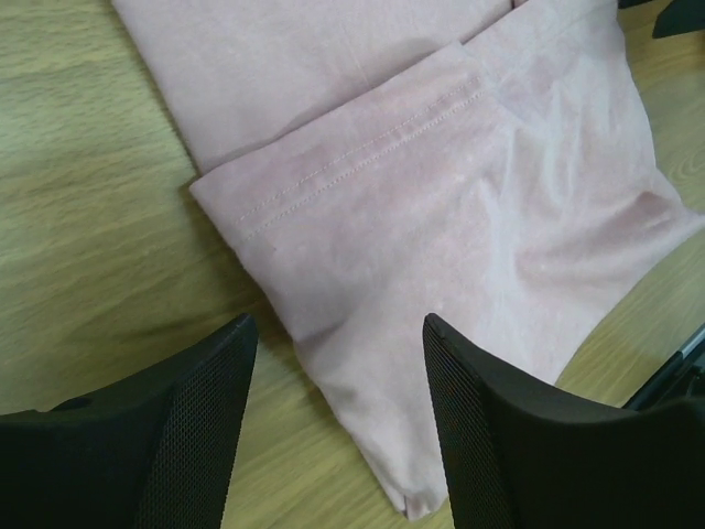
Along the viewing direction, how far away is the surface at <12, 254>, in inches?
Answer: 5.1 inches.
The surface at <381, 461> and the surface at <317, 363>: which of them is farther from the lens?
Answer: The surface at <381, 461>.
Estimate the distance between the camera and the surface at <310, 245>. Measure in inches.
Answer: 6.3 inches.
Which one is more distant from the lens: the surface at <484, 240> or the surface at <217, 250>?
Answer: The surface at <484, 240>.
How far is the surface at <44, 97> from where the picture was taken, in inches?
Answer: 5.0 inches.
